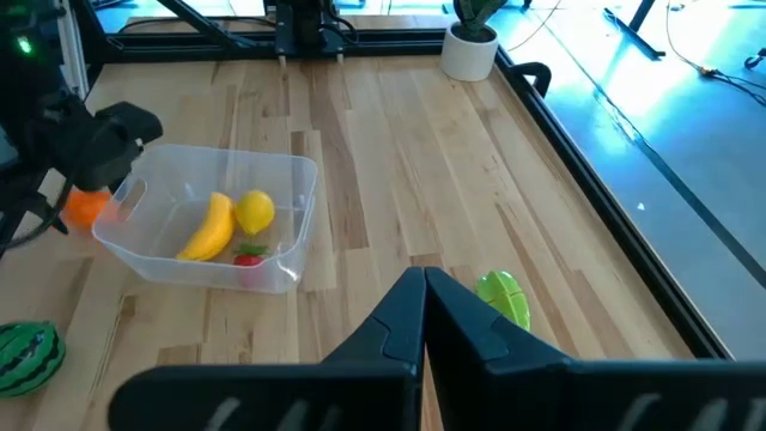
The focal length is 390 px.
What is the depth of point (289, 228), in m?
0.474
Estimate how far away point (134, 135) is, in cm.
34.6
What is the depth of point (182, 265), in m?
0.375
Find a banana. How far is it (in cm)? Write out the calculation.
Location: (208, 241)
Edge pixels: (200, 226), (228, 242)
Size in the image = sqrt((228 - 200)**2 + (242 - 226)**2) = 32 px
True size ~ 3.6 cm
Depth = focal length * true size / size in the image = 390 * 3.6 / 32 = 43.9 cm
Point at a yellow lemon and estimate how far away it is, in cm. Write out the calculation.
Location: (254, 211)
Edge pixels: (238, 221), (272, 201)
Size in the image = sqrt((272 - 238)**2 + (221 - 201)**2) = 39 px
True size ~ 4.4 cm
Depth = focal length * true size / size in the image = 390 * 4.4 / 39 = 44.0 cm
